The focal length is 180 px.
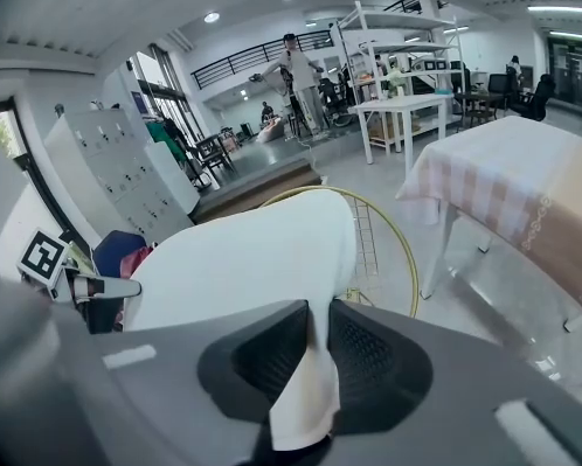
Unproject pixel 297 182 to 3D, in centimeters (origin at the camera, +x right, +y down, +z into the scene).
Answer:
(7.1, -61.7, 212.4)

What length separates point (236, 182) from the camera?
255.7cm

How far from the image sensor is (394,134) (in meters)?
1.888

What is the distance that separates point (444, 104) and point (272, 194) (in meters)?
2.103

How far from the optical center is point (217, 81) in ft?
15.091

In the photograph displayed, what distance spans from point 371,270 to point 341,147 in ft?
7.017

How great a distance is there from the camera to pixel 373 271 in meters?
1.005

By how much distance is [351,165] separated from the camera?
2.189 meters

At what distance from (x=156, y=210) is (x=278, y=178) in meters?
1.484

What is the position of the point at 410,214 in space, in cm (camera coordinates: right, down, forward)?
(38.3, -5.5, 48.7)

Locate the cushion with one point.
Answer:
(244, 263)

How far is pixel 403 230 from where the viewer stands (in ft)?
3.664

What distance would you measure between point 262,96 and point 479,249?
21.535 feet

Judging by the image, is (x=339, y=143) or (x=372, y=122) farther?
(x=339, y=143)

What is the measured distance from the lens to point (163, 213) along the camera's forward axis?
1.794 meters

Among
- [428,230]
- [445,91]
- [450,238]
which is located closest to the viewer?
[450,238]

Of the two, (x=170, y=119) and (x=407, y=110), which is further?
(x=170, y=119)

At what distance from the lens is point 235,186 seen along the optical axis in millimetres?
2555
